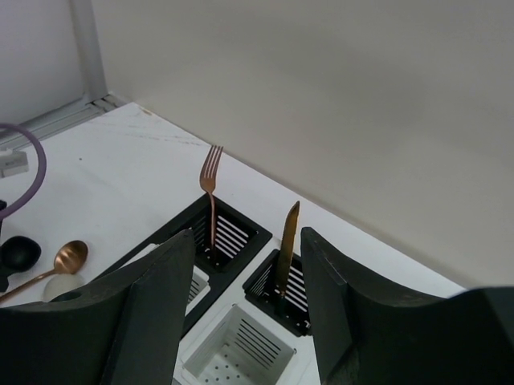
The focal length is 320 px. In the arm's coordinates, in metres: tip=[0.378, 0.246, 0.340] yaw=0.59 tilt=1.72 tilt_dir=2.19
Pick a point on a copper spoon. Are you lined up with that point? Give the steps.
Copper spoon: pixel (72, 256)
Where the gripper would land if lowered straight down: below the picture
Error right in the picture ~ -0.208 m
Error up in the picture ~ 0.176 m
Picture right, in the arm's axes = (cos(yaw), sin(yaw)) = (cos(0.59), sin(0.59)) = (0.831, 0.556)
Picture up, in the arm's axes = (-sin(yaw), cos(yaw)) = (-0.556, 0.831)
Move = error right * picture right + error up * picture up = -0.208 * (0.831, 0.556) + 0.176 * (-0.556, 0.831) = (-0.271, 0.031) m
Target = tip + move = (0.378, 0.246) + (-0.271, 0.031) = (0.107, 0.277) m
Length of the move = sqrt((-0.271)**2 + 0.031**2) = 0.273 m
Lined up (within 0.02 m)? 0.273 >= 0.02, so no
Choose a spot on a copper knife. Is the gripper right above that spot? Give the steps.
Copper knife: pixel (291, 220)
Where the gripper would land if lowered straight down: below the picture
Error right in the picture ~ 0.070 m
Error up in the picture ~ 0.155 m
Picture right, in the arm's axes = (cos(yaw), sin(yaw)) = (cos(0.59), sin(0.59)) = (0.831, 0.556)
Picture up, in the arm's axes = (-sin(yaw), cos(yaw)) = (-0.556, 0.831)
Move = error right * picture right + error up * picture up = 0.070 * (0.831, 0.556) + 0.155 * (-0.556, 0.831) = (-0.028, 0.168) m
Target = tip + move = (0.378, 0.246) + (-0.028, 0.168) = (0.350, 0.414) m
Length of the move = sqrt((-0.028)**2 + 0.168**2) = 0.170 m
Lined up (within 0.02 m)? 0.170 >= 0.02, so no
